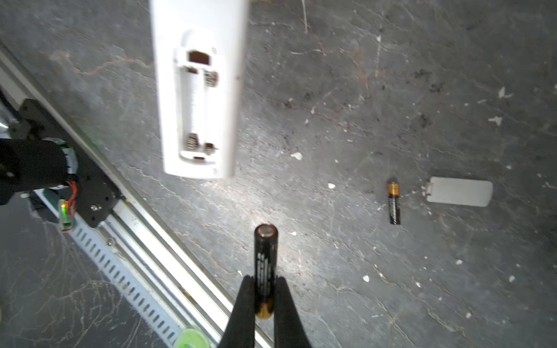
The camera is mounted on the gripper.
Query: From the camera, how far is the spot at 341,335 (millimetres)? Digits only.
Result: 246
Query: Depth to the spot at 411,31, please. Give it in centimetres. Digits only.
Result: 19.9
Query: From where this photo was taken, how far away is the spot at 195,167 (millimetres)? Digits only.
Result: 129
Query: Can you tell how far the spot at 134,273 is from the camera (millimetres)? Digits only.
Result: 292
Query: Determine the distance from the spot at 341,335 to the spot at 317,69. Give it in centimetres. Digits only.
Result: 30.5
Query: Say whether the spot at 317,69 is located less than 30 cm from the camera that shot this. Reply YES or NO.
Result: YES
